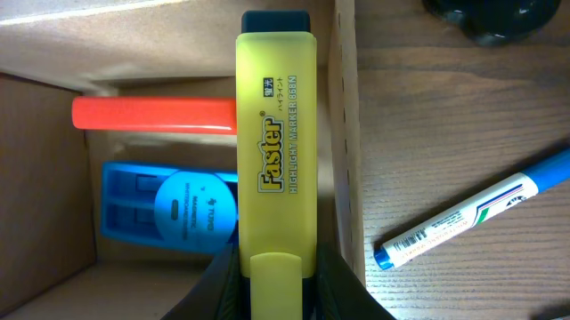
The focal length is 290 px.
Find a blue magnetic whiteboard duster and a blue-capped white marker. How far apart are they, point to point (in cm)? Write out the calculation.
Blue magnetic whiteboard duster: pixel (169, 205), depth ≈ 18.0 cm
Blue-capped white marker: pixel (529, 182), depth ≈ 16.5 cm
Offset in the image plane ≈ 21.3 cm
Depth offset = 18.0 − 16.5 = 1.5 cm
Total distance = √(offset in the image plane² + depth offset²) = √(21.3² + 1.5²) = 21.4 cm
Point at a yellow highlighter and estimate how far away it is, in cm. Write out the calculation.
Location: (276, 44)
Opposite edges: (238, 166), (316, 165)
Size in pixels = √((316 − 238)² + (166 − 165)²) = 78 px
Physical size ≈ 2.1 cm
Distance = focal length × physical size ÷ size in pixels = 290 × 2.1 ÷ 78 = 7.8 cm
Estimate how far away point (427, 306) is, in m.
0.191
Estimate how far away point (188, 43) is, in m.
0.136
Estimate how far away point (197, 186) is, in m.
0.177
